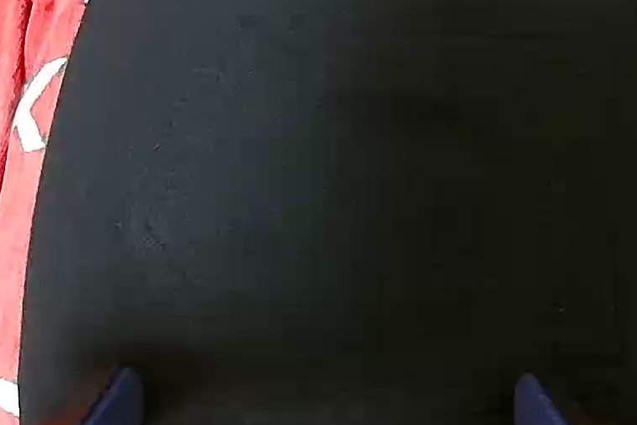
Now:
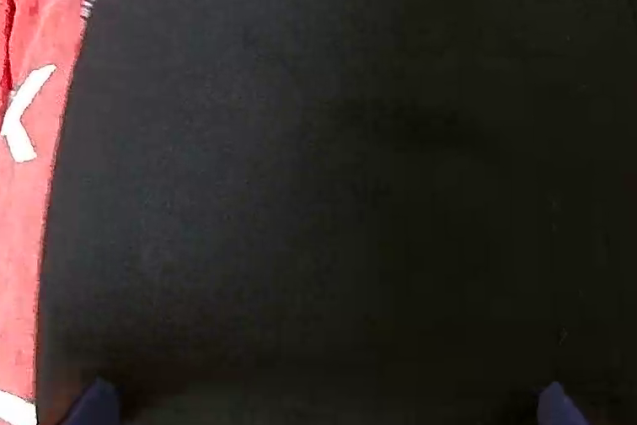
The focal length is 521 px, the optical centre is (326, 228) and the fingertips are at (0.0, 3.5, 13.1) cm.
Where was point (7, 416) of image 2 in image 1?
[2, 402]
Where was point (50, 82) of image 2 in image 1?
[60, 73]
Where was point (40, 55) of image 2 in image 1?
[53, 49]
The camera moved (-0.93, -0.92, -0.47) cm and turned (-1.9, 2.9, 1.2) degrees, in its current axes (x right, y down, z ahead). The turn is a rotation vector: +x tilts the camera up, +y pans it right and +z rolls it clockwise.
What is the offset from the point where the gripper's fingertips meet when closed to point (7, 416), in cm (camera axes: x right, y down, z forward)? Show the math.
In image 1: (2, 402)
Lens distortion: noticeable, but triangulation still works here
Without the rotation = (2, 402) rotated by (1.9, -2.9, -1.2) degrees = (-28, 396)
Disparity in x = -28 - 7 = -35 px
Pixels from centre = -28 - 326 = -354 px
Depth = (focal length × move right - pixels from centre × move ahead) / disparity = (521 × (-0.93) - (-354) × (-0.47)) / (-35) = (-484.53 - 166.38) / (-35) = -650.91 / (-35) = 18.6 cm
Right of the camera ≈ -14.0 cm
Down from the camera ≈ 8.2 cm
From the fingertips = (right, down, depth) - fingertips = (-14.0, 8.2, 18.6) - (0.0, 3.5, 13.1) = (-14.0, 4.7, 5.5) cm
Is that point where the fingertips would close? no
